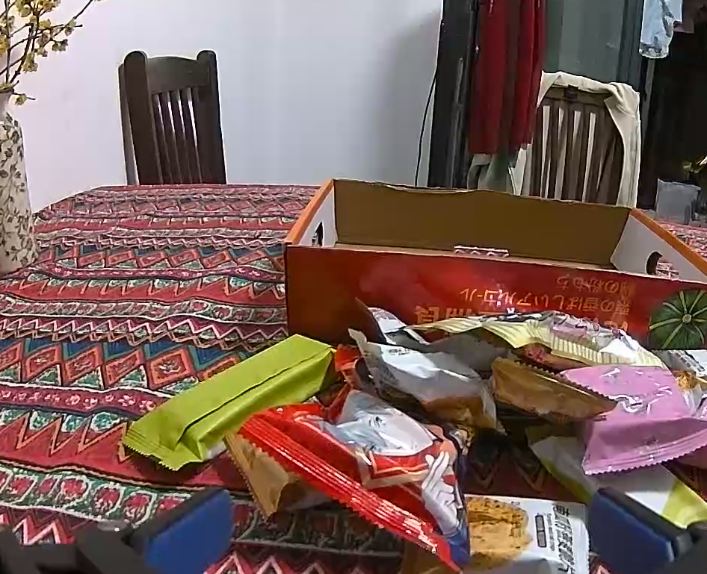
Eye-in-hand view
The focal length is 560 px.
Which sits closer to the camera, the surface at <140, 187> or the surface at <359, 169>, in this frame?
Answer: The surface at <140, 187>
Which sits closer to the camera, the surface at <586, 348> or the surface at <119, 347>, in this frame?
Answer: The surface at <586, 348>
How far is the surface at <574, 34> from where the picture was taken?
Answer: ~1.96m
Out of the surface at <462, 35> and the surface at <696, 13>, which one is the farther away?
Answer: The surface at <696, 13>
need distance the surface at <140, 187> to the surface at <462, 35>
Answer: ~1.30m
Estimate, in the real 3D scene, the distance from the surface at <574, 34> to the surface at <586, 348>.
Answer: ~2.11m
